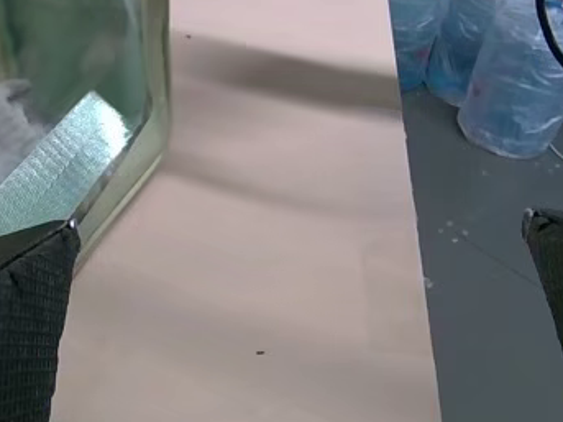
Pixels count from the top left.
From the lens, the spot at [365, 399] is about 23.3 cm away.
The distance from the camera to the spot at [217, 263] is 28.0 cm.
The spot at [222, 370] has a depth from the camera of 23.5 cm.
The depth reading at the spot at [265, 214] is 31.1 cm.
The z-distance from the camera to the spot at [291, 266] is 28.4 cm.
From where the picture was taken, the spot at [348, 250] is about 29.8 cm away.
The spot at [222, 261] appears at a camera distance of 28.0 cm.
